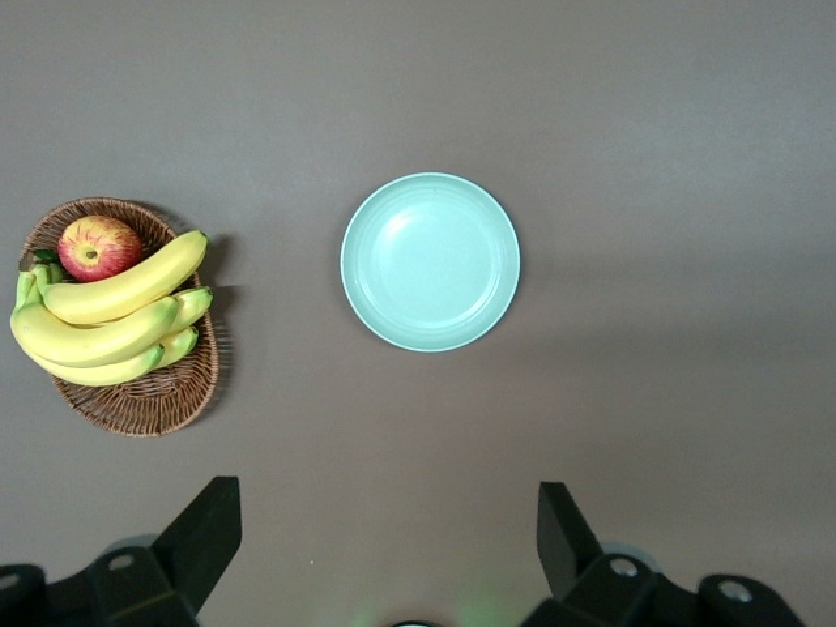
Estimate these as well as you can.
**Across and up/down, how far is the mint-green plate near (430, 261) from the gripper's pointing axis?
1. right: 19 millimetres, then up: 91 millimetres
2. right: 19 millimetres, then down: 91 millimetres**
1

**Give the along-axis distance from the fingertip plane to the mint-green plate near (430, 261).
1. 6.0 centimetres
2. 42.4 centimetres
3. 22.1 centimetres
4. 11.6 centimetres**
2

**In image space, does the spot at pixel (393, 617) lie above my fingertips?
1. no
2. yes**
1

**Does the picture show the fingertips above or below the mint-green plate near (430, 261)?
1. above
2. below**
2

